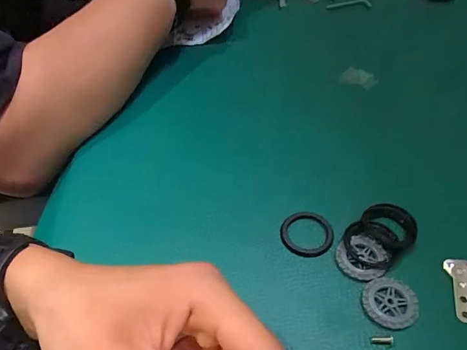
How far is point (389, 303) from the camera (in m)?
0.24
